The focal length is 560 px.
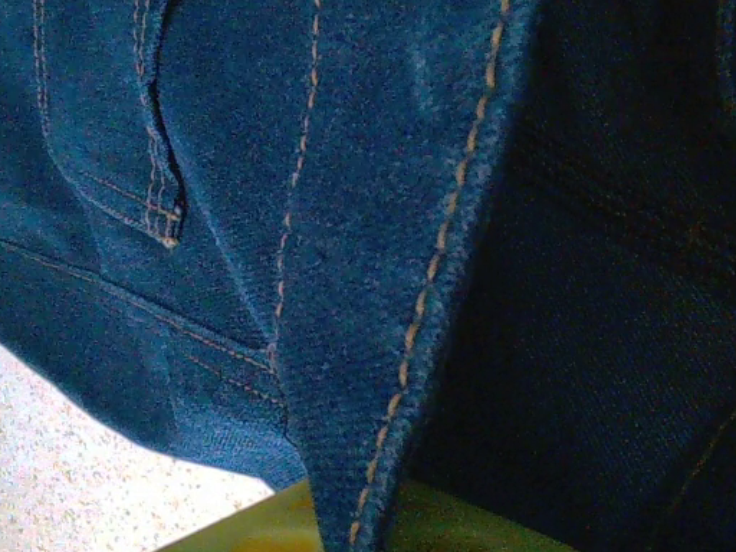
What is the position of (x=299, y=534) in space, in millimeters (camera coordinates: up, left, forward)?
(-33, 9, 70)

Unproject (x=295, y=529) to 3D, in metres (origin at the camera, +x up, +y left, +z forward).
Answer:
(-0.032, 0.009, 0.070)

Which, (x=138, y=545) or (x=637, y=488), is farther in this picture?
(x=138, y=545)

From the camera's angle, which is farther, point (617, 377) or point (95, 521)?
point (95, 521)

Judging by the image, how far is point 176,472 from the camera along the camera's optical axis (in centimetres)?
23.0

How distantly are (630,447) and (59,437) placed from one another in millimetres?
286

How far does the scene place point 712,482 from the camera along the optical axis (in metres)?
0.097

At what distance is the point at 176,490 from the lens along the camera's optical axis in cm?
23.1

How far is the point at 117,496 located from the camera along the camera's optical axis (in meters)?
0.257

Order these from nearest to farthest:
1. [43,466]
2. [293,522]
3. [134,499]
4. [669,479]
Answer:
[293,522] < [669,479] < [134,499] < [43,466]

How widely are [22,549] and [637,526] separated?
1.156 feet

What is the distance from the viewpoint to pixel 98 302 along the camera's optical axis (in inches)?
8.62

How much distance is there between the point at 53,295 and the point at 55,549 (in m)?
0.150

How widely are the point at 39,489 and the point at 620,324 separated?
0.324m

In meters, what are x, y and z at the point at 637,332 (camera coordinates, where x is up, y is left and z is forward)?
(-0.010, -0.046, 0.097)

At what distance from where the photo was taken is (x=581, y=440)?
0.100 meters

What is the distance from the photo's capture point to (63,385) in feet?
0.809

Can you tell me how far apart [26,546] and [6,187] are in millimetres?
210

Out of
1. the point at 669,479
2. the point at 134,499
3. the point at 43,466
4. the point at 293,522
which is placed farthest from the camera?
the point at 43,466

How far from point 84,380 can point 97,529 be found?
0.290ft

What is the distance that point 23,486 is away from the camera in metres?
0.313

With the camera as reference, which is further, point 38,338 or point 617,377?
point 38,338

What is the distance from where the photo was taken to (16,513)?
319 mm
